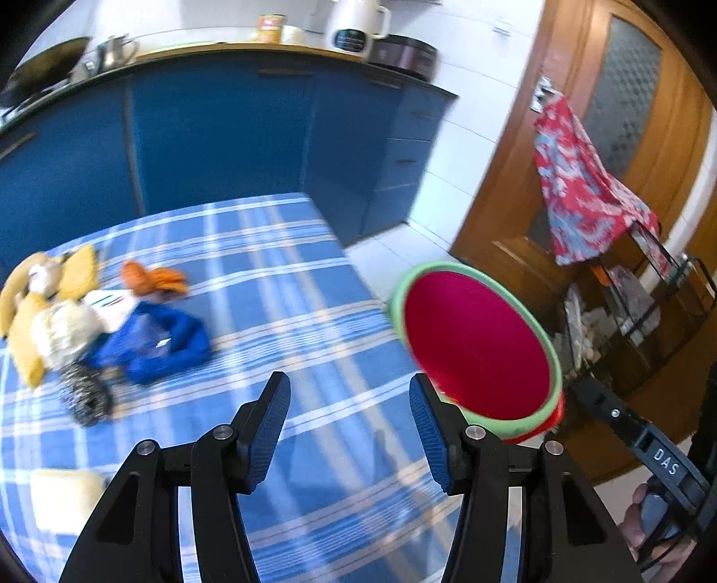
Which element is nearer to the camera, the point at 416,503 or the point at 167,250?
the point at 416,503

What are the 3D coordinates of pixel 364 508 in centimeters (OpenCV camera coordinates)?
(0.8, 13.3, 14.6)

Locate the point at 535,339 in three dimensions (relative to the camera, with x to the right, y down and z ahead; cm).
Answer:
(26.7, 4.8, 33.8)

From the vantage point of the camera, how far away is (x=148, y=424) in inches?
5.80

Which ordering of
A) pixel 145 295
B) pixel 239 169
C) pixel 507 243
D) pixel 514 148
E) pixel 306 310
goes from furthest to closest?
pixel 507 243
pixel 514 148
pixel 239 169
pixel 306 310
pixel 145 295

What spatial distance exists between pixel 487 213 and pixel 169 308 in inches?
50.63

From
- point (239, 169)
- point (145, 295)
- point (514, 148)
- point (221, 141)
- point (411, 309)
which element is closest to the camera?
point (145, 295)

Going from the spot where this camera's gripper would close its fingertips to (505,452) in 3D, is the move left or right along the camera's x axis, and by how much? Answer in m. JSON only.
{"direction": "right", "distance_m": 0.045}

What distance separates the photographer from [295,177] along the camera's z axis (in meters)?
0.743

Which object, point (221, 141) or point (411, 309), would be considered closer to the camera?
point (411, 309)

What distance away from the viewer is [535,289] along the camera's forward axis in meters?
1.105

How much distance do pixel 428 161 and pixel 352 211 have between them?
1.737 feet

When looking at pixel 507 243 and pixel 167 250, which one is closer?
pixel 167 250

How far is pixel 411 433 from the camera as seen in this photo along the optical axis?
190mm

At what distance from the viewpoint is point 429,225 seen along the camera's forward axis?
1.409 m

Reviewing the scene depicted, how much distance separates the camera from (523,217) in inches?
39.81

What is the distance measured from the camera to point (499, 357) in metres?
0.402

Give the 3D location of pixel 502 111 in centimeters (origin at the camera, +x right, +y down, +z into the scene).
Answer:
(64.5, -83.6, 83.9)

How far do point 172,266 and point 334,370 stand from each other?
20.4cm

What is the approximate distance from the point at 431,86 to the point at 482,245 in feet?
2.548

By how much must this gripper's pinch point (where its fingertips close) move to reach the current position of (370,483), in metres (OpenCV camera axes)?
(0.012, 0.085, 0.029)

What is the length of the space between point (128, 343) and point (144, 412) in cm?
5.3

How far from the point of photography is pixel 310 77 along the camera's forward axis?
0.518 metres

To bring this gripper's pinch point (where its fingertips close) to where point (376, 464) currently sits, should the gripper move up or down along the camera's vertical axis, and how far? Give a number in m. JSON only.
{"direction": "down", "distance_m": 0.076}

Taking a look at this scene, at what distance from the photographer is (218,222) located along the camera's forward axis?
315 mm

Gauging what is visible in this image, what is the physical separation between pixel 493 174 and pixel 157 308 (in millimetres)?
1276

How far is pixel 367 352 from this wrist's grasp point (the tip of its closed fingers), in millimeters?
103
